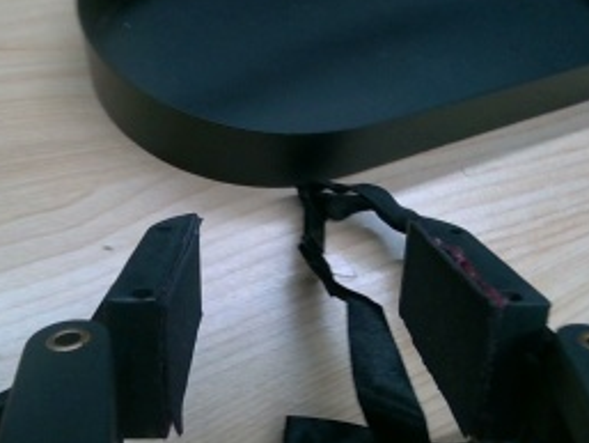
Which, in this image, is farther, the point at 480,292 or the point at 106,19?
the point at 106,19

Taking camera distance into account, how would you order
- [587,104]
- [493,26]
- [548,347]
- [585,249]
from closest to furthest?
[548,347], [585,249], [587,104], [493,26]

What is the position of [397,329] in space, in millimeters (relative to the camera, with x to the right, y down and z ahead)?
(33, 35, 166)

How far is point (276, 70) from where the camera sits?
0.743ft

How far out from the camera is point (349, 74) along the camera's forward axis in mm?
233

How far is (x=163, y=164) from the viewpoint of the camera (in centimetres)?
18.7

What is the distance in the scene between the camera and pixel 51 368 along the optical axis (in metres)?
0.060

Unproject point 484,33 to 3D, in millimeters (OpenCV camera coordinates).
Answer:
(99, -99, 270)

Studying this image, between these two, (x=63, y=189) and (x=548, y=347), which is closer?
(x=548, y=347)

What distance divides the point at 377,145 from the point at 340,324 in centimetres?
6.9

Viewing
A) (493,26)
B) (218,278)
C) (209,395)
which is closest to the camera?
(209,395)

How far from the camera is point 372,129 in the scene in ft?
0.586

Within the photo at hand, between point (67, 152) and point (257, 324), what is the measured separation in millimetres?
98

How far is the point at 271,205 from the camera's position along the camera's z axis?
18.5 cm

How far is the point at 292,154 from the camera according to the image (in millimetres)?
175

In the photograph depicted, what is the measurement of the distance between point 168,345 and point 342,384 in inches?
3.52

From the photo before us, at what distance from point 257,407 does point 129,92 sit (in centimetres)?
11.3

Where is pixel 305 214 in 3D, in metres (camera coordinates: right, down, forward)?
(0.004, -0.002, 0.182)

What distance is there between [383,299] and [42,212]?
121mm

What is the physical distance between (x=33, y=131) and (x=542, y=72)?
0.239 m

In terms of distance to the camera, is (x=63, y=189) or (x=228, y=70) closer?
(x=63, y=189)

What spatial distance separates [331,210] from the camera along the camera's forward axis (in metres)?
0.183

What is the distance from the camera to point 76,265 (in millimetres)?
158
